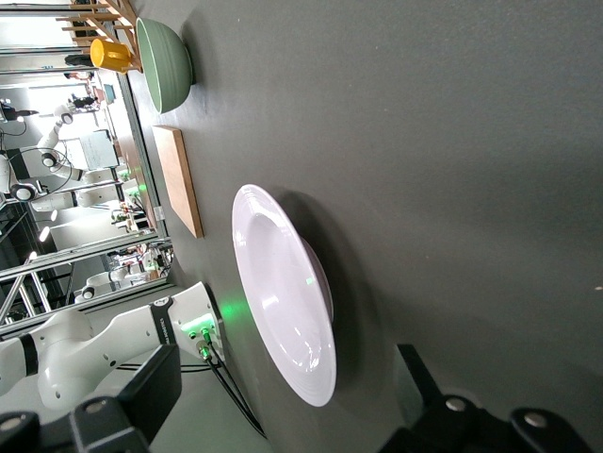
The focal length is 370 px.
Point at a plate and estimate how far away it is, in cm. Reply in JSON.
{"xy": [283, 303], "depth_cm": 40.1}
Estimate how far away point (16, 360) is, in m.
0.775
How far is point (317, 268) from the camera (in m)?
0.306
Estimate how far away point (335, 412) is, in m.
0.379
